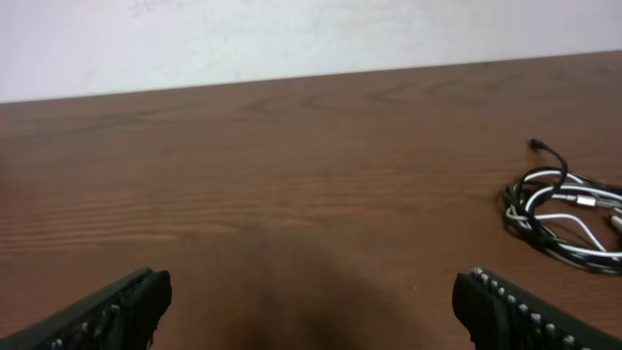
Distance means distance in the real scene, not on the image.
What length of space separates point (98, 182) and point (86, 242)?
0.319ft

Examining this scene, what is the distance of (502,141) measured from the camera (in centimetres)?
41.1

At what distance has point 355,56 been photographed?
57.5 centimetres

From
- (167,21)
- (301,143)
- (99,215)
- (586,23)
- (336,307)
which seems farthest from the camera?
(586,23)

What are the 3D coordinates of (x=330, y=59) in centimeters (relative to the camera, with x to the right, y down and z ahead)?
(3.2, -21.0, 57.4)

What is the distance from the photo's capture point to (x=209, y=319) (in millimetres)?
249

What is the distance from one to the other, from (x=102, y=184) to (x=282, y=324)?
0.943 ft

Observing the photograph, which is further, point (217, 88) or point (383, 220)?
point (217, 88)

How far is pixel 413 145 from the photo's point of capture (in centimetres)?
41.2

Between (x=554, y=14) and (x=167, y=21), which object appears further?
(x=554, y=14)

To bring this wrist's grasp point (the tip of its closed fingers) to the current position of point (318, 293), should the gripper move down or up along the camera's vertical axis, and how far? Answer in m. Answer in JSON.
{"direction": "down", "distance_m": 0.064}

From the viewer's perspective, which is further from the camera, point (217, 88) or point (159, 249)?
point (217, 88)

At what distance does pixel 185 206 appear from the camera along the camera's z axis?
345 millimetres

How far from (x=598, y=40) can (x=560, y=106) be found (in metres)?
0.28

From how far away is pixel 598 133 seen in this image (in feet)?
1.36

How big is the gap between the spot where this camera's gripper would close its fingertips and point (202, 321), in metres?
0.19

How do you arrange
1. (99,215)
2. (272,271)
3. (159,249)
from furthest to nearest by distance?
1. (99,215)
2. (159,249)
3. (272,271)

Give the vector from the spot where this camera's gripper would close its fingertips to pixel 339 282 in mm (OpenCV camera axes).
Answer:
(23, 58, 174)

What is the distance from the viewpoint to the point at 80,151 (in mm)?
433

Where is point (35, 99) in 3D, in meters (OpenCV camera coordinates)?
(-0.497, -0.136, 0.559)

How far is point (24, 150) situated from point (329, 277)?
0.47 m

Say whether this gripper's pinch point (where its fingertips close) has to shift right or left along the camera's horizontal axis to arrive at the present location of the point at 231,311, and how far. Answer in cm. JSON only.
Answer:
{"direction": "left", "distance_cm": 6.5}

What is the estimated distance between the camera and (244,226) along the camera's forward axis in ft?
1.05

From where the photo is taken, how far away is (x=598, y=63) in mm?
582

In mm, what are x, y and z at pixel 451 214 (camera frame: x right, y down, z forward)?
(141, 40, 321)

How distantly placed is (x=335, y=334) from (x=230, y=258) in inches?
4.60

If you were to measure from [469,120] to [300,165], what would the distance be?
0.26 metres
